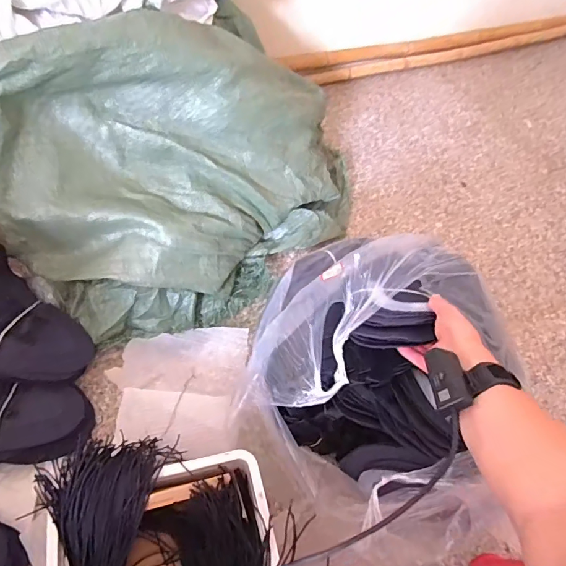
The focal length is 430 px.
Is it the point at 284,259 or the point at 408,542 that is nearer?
the point at 408,542

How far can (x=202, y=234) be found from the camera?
33.82 inches

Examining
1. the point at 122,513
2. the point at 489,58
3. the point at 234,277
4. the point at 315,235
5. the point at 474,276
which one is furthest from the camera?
the point at 489,58

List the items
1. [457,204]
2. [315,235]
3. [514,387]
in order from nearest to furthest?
[514,387] → [315,235] → [457,204]

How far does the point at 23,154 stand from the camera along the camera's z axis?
0.763 metres

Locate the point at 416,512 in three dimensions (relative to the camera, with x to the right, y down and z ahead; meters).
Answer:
(0.204, 0.353, 0.631)

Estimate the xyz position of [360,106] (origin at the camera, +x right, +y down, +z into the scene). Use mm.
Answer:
(245, -560, 1482)

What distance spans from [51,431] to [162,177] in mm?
527

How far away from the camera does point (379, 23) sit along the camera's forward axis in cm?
205.9

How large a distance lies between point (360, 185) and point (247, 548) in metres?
0.970

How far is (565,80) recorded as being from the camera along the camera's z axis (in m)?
1.670

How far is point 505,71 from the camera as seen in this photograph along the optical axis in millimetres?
1688

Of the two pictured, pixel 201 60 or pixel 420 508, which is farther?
pixel 201 60

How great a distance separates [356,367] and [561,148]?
4.010ft

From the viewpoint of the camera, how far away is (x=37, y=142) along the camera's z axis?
0.780 m

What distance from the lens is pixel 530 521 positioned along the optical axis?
0.321 metres

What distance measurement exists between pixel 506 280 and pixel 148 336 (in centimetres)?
87.2

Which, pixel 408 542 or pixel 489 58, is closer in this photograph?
pixel 408 542

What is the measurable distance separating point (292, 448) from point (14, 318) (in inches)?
21.69

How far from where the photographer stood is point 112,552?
1.735 feet

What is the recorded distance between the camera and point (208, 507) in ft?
1.925

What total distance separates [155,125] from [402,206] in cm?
70.2

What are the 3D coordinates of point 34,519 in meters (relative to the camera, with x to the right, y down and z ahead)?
(-0.412, 0.391, 0.644)
